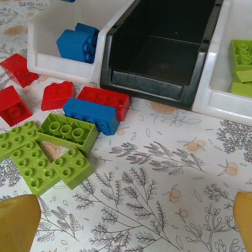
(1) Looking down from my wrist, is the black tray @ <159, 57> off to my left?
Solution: Nope
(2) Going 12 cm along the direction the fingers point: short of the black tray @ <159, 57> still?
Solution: Yep
